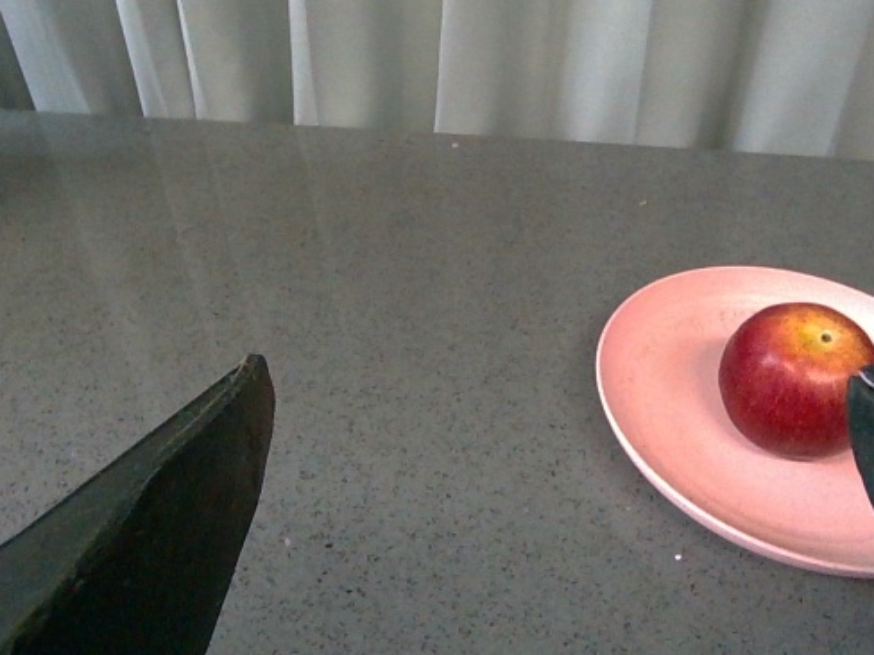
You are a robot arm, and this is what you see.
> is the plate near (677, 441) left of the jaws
no
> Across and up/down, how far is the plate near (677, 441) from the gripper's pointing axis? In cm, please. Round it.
10 cm right, 23 cm down
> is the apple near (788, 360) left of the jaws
no
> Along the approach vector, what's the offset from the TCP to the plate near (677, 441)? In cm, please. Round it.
approx. 21 cm
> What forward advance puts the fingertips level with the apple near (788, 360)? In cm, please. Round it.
approx. 20 cm
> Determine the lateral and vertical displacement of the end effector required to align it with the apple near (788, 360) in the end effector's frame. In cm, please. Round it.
14 cm right, 16 cm down
